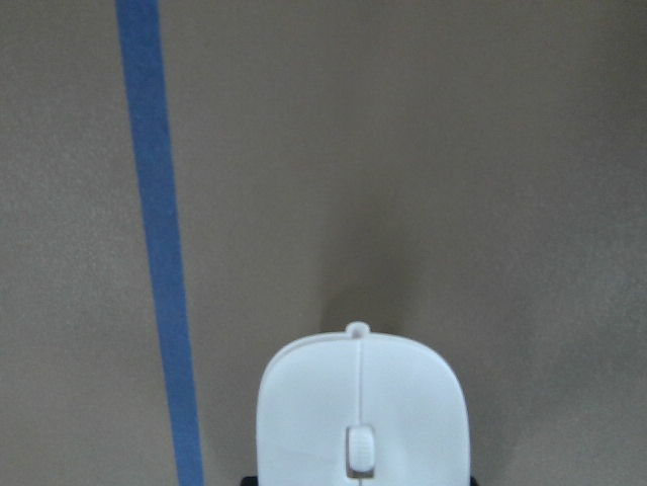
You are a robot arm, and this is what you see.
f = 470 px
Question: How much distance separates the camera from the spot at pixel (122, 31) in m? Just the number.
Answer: 0.114

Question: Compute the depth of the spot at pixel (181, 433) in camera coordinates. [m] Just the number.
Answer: 0.174

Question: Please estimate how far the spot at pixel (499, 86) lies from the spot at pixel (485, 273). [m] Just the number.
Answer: 0.054

